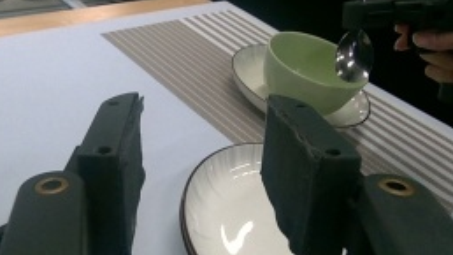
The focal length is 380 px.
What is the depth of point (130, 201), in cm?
8.9
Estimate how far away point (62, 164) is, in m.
0.332
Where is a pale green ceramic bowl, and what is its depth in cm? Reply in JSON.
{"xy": [301, 78], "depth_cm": 40.2}
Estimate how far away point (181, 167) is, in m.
0.361
